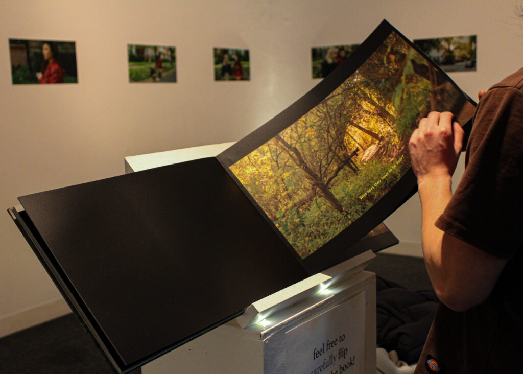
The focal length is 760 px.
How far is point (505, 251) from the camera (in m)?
1.075
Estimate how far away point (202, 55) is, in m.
3.746
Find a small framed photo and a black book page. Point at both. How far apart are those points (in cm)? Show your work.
Small framed photo: pixel (43, 62), depth ≈ 296.5 cm
Black book page: pixel (161, 254), depth ≈ 134.7 cm
Difference across the image ≈ 91.2 cm
Depth difference = 296.5 - 134.7 = 161.8 cm
Straight-line distance = √(difference across the image² + depth difference²) = √(91.2² + 161.8²) = 185.7 cm
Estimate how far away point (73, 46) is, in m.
3.062
